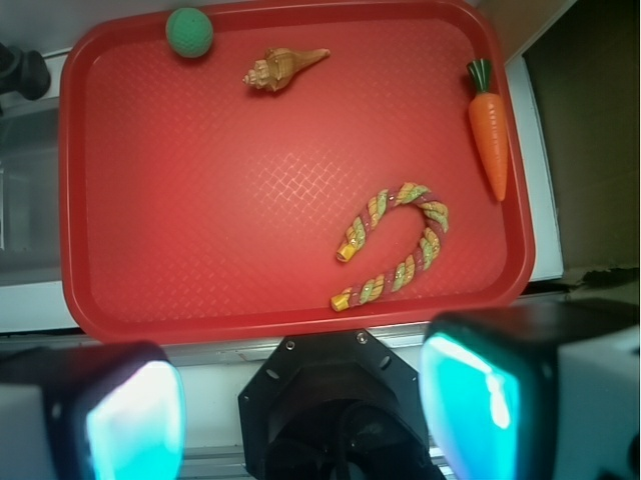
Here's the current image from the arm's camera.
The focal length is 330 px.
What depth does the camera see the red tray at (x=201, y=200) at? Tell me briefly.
The depth is 0.292 m.

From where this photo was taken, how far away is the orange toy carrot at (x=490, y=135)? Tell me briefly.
Estimated at 0.280 m.

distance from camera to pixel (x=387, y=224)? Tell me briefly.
0.291 m, roughly.

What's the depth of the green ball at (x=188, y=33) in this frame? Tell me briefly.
The camera is 0.276 m from the green ball at (x=188, y=33).

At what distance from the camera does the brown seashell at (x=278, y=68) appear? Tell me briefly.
It's roughly 0.279 m from the lens.

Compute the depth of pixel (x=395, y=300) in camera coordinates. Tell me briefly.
0.286 m or so.

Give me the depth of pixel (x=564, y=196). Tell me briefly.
About 0.284 m.

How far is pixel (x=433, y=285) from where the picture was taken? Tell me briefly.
0.288 m from the camera.

